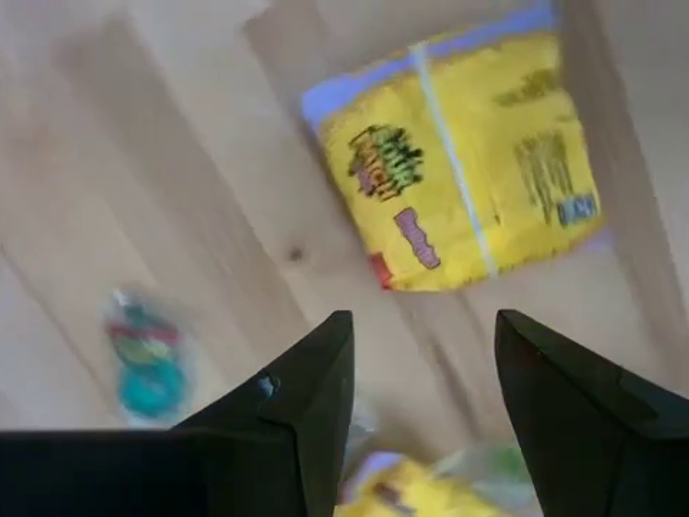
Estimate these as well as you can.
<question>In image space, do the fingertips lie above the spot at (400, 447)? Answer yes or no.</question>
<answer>Yes.</answer>
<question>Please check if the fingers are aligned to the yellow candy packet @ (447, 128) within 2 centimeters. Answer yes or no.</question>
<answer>No.</answer>
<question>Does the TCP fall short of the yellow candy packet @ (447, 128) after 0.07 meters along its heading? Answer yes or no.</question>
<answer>No.</answer>
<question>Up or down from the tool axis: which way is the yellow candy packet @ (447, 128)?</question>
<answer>Up.</answer>
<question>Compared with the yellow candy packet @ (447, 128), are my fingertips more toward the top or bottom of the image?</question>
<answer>Bottom.</answer>
